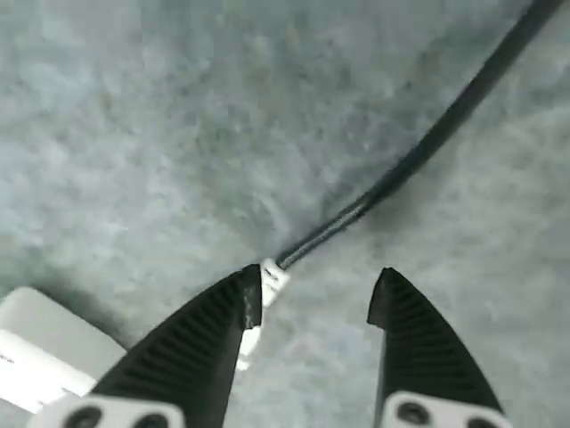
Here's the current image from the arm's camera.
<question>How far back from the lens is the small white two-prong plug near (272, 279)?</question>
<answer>Estimated at 13.8 cm.</answer>
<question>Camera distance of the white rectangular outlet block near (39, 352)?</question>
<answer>The depth is 12.4 cm.</answer>
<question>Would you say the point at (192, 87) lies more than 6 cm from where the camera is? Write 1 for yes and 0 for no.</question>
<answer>1</answer>
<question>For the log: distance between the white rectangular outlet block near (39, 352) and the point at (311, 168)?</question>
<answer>approx 10.0 cm</answer>
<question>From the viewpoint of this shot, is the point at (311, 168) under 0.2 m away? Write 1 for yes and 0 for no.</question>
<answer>1</answer>
